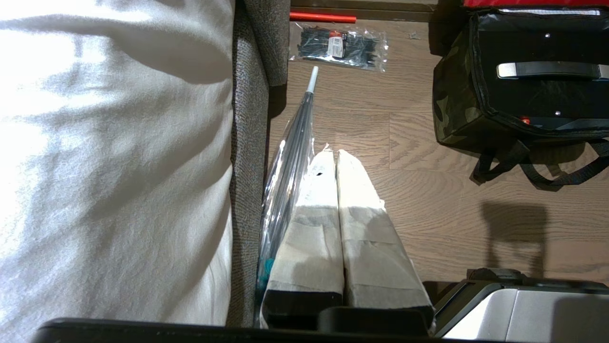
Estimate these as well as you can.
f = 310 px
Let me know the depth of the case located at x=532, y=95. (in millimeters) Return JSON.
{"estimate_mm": 534}
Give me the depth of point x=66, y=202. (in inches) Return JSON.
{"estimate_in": 4.9}
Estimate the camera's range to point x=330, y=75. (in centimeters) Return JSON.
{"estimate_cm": 70.6}
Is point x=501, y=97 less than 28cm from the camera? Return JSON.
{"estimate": false}
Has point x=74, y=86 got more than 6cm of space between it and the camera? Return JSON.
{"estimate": true}
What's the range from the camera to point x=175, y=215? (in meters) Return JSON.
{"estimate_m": 0.208}
